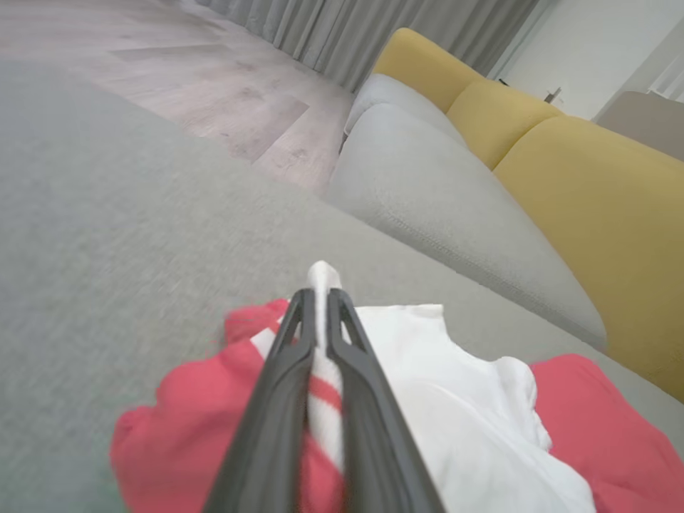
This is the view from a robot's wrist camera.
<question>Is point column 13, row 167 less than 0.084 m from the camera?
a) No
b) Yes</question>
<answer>a)</answer>
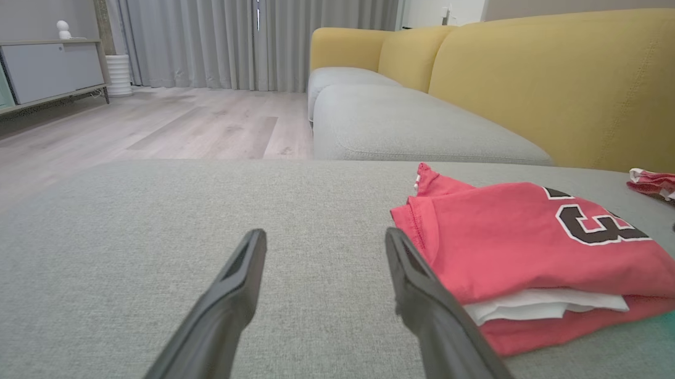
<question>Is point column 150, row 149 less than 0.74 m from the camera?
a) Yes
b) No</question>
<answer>b)</answer>
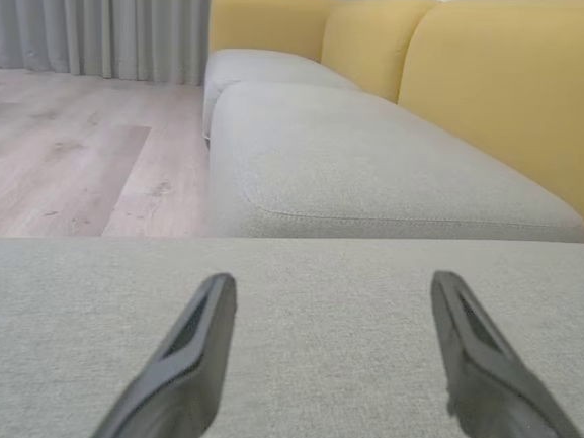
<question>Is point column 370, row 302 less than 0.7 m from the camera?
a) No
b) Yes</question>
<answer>b)</answer>
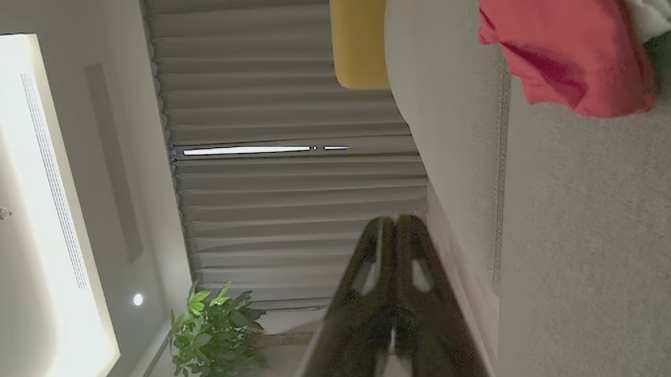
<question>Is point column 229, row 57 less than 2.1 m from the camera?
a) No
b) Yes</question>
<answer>a)</answer>
